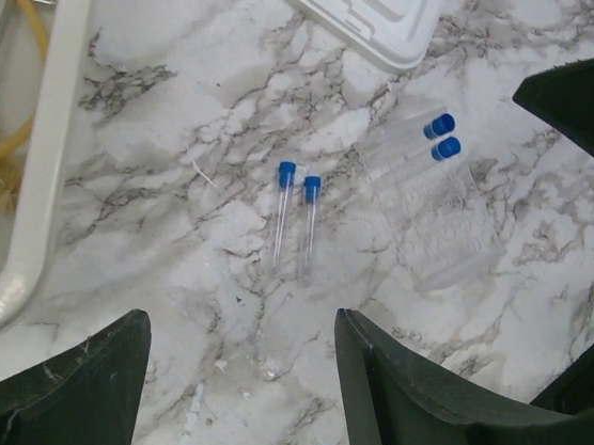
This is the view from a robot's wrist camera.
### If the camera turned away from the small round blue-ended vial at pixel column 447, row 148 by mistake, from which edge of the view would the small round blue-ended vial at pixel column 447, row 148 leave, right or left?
Right.

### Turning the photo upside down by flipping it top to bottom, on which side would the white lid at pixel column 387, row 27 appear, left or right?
Right.

